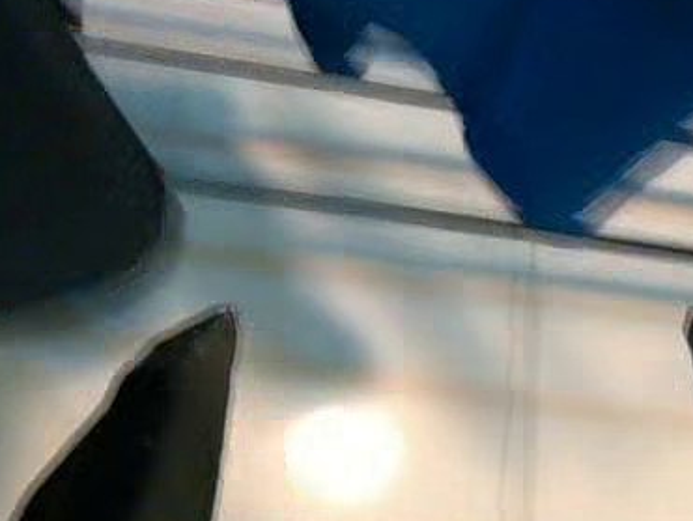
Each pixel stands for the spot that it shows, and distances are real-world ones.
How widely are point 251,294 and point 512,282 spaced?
0.733 ft

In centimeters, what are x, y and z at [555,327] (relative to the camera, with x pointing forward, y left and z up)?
(64.8, -18.1, -5.8)

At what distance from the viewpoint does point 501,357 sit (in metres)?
0.631

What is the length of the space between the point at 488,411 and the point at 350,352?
0.123m

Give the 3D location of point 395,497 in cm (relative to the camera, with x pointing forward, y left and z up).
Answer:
(58.4, -3.7, -18.1)

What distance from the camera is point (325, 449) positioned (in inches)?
23.03

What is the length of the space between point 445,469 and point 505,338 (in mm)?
119

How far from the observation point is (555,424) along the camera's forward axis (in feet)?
2.046

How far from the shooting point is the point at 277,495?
569 millimetres

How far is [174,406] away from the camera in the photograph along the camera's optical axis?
0.275 feet

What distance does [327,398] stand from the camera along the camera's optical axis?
597mm

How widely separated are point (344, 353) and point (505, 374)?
13.6 cm

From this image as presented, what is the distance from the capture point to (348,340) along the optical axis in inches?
24.11

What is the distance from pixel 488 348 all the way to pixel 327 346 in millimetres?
135

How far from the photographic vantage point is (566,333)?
2.124 feet

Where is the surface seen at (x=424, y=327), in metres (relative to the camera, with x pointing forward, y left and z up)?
(0.627, -0.065, -0.055)

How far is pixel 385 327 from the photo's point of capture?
62.1 cm

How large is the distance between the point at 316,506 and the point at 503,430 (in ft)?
0.530
